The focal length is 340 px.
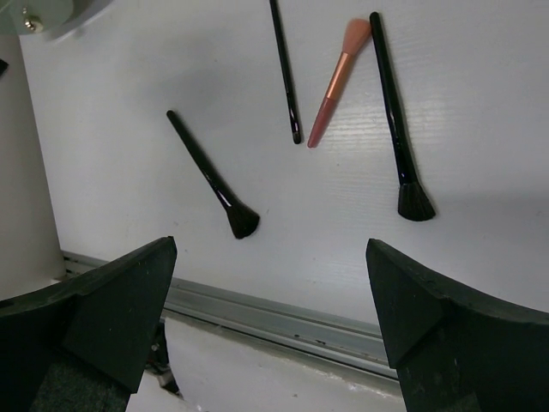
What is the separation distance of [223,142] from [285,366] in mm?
273

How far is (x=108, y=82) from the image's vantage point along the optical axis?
1.633 ft

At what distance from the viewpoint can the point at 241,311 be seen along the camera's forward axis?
437 mm

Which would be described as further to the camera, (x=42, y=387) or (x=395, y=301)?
(x=395, y=301)

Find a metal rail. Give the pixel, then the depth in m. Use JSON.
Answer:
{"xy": [283, 318], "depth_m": 0.399}

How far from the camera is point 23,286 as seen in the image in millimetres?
676

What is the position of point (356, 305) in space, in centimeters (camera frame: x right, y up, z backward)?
(7.4, -10.1, -33.5)

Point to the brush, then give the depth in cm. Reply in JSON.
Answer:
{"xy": [212, 178], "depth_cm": 40.1}

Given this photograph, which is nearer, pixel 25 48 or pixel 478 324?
pixel 478 324

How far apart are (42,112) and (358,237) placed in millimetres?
650

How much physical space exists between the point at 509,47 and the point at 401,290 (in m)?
0.221

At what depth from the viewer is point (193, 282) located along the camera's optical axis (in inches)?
18.69

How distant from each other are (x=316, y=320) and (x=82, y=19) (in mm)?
549

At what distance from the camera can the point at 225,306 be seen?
454 millimetres

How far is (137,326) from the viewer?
0.113m

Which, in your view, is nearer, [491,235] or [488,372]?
[488,372]

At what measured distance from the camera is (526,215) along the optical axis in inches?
9.58

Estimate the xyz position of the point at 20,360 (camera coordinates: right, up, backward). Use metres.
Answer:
(-0.050, -0.030, -0.063)

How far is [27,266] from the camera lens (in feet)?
2.285
